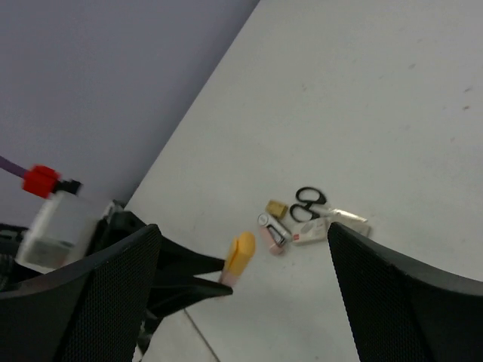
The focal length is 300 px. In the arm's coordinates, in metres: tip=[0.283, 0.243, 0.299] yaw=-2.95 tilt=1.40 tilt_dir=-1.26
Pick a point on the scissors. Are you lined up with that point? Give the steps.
Scissors: pixel (306, 204)
Going straight down, the gripper lands at: (385, 290)
Offset right in the image ≈ -0.091 m
Offset up in the image ≈ 0.137 m
Image right, in the arm's axes = (cos(yaw), sin(yaw)) = (cos(-2.95), sin(-2.95)) = (-0.982, -0.190)
Image up, in the arm's axes = (-sin(yaw), cos(yaw)) = (0.190, -0.982)
Move = offset right · image right + offset up · image up = -0.091 · (-0.982, -0.190) + 0.137 · (0.190, -0.982) = (0.115, -0.117) m
Target = tip + move = (0.283, 0.243) + (0.115, -0.117) = (0.398, 0.126) m
Distance to move = √(0.115² + (-0.117)²) = 0.164 m
Lined up (within 0.02 m)? 0.164 ≥ 0.02, so no
